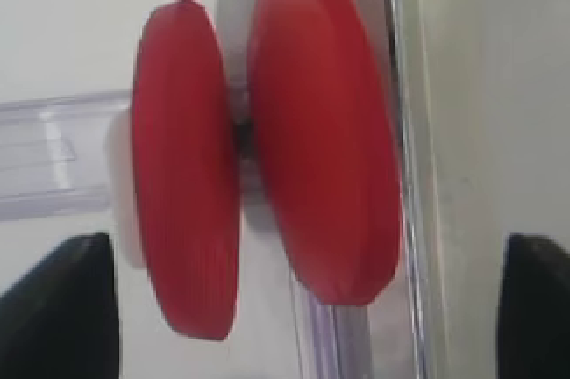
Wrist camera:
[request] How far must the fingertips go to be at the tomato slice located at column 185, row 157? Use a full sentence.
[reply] The Euclidean distance from the gripper fingertips to the tomato slice located at column 185, row 157 is 62 mm.
